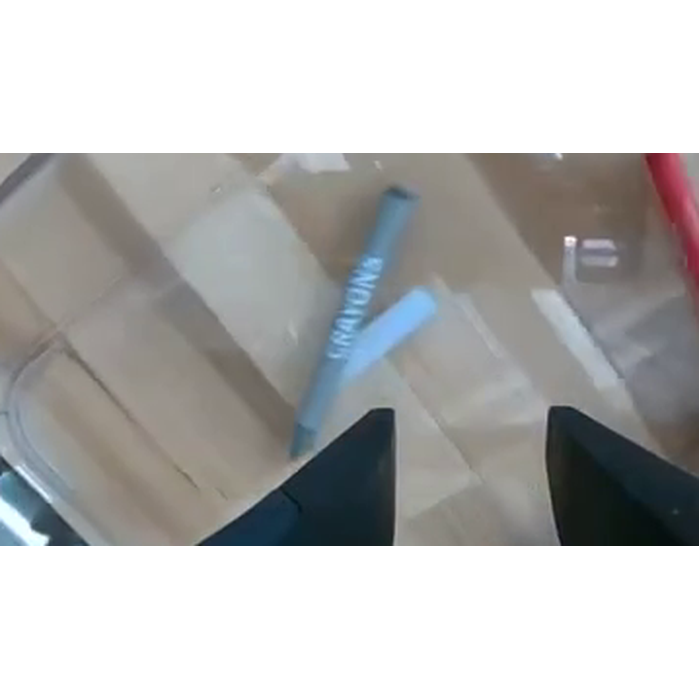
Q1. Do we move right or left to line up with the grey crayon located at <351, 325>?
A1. left

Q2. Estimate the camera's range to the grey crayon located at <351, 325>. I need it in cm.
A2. 19.0 centimeters

